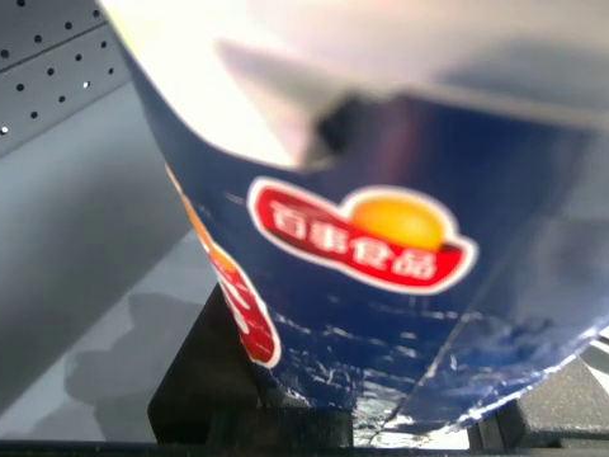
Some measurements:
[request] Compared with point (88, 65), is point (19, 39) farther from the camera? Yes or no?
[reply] No.
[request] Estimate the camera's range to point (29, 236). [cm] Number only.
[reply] 27.0
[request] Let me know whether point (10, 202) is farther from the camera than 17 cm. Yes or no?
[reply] Yes.
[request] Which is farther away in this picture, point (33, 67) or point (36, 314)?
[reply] point (33, 67)
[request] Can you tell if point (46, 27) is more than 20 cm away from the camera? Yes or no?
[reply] Yes.
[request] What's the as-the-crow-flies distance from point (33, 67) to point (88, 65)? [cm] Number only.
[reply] 4.2
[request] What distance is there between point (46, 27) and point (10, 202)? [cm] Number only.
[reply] 12.4
